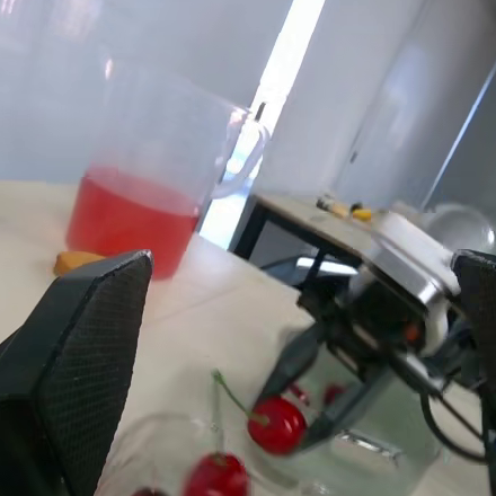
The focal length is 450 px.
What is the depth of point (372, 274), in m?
0.226
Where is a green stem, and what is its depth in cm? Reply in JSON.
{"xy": [219, 378], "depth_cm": 44.5}
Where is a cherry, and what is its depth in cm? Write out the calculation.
Location: (219, 478)
Opposite edges: (188, 477), (248, 477)
Apparent size = 248 − 188 = 60 px
True size ≈ 3.6 cm
Distance = focal length × true size ÷ apparent size = 450 × 3.6 ÷ 60 = 27.0 cm
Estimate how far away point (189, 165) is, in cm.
58.3
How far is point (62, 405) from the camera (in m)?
0.061
